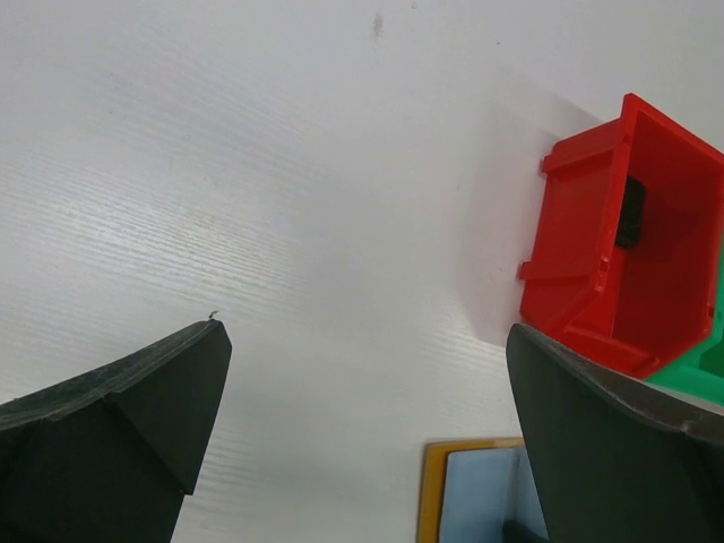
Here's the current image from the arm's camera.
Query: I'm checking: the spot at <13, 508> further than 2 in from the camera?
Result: Yes.
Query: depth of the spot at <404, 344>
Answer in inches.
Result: Depth: 13.1 in.
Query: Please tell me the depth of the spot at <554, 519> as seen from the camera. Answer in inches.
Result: I'd estimate 4.1 in.
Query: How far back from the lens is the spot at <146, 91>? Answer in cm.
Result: 28.1 cm or so.
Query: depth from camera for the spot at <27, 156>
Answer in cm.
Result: Maybe 25.7 cm.
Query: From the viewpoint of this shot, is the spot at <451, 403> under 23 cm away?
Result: No.
